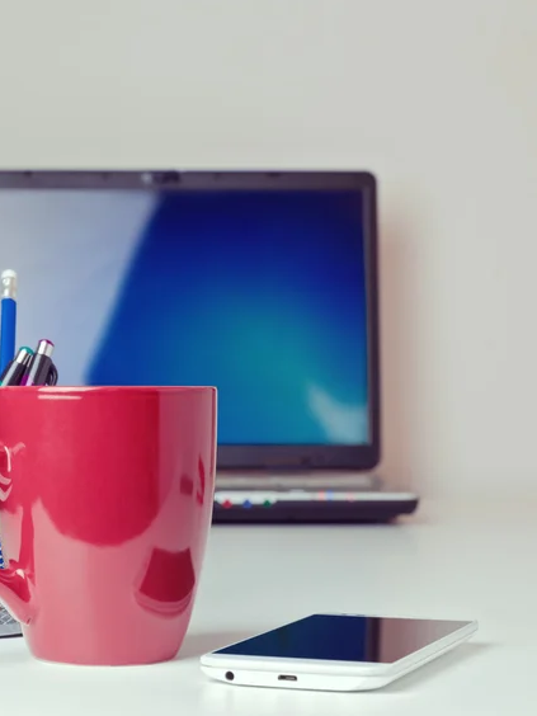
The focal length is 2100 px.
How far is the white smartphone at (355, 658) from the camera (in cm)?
75.1
